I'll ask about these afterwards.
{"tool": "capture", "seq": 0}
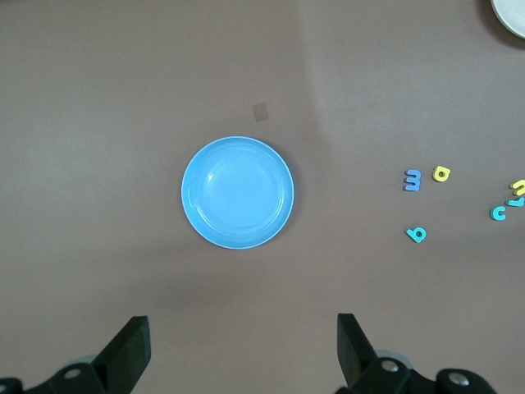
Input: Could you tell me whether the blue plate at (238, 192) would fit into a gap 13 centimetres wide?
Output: nope
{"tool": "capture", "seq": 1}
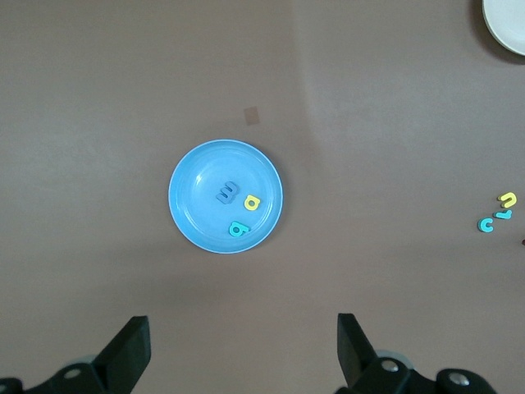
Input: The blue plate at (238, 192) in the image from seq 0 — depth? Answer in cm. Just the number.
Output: 57.1
